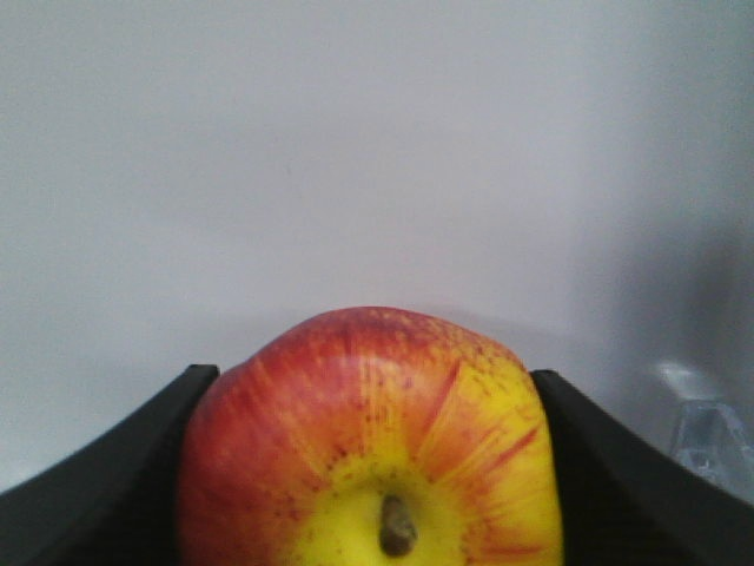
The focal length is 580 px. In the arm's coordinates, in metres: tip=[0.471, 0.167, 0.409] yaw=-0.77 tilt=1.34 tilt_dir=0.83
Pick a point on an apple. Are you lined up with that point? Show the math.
Apple: at (371, 448)
Going straight down, the gripper lands at: (376, 408)
Error right in the image ≈ 0.002 m
Error up in the image ≈ -0.025 m
Image right, in the arm's axes = (cos(yaw), sin(yaw)) = (cos(-0.77), sin(-0.77)) = (0.718, -0.696)
Image up, in the arm's axes = (-sin(yaw), cos(yaw)) = (0.696, 0.718)
Move = error right * image right + error up * image up = 0.002 * (0.718, -0.696) + (-0.025) * (0.696, 0.718) = (-0.016, -0.019) m
New position = tip + move = (0.471, 0.167) + (-0.016, -0.019) = (0.455, 0.148) m
Length of the move = sqrt((-0.016)^2 + (-0.019)^2) = 0.025 m
Lined up (within 0.02 m)? 0.025 >= 0.02, so no
